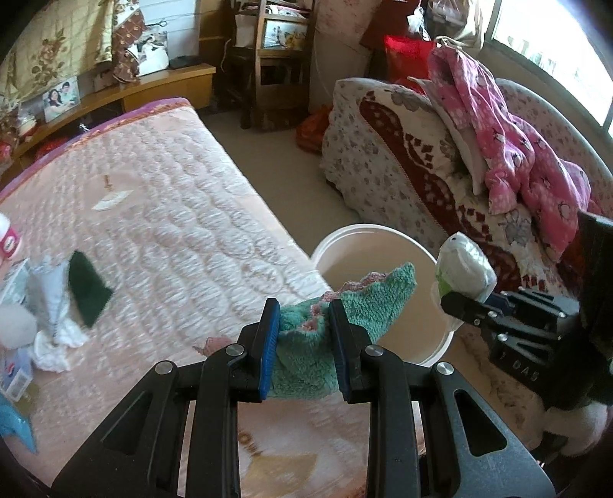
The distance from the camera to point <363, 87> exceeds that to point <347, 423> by 460 millimetres.
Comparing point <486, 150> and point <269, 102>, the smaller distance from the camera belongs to point <486, 150>.
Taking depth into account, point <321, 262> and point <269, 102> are 1146 millimetres apart.
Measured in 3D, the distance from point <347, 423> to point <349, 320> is 105 millimetres.
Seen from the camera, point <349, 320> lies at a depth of 126 millimetres.
